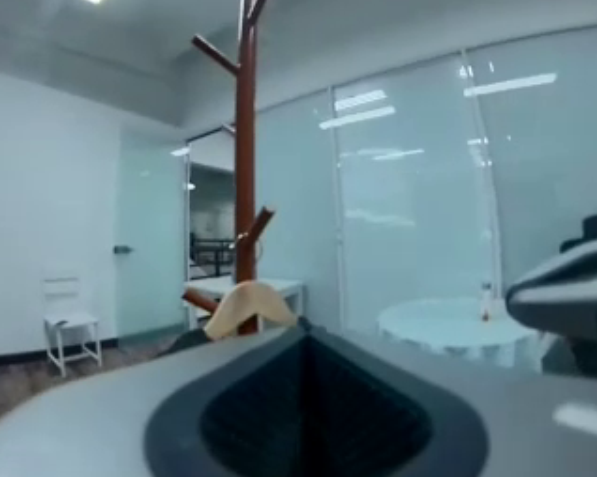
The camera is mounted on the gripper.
**Question:** At which pixel can you see a coat rack, and how far away, in metres? Answer in JSON.
**Answer:** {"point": [246, 96], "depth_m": 0.4}

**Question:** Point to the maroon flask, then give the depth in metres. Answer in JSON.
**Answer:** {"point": null, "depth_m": null}

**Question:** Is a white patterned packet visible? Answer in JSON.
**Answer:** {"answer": false}

**Question:** Depth reading at the spot at <321, 160>, in metres? No need to be exact. Answer in JSON.
**Answer:** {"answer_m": 2.3}

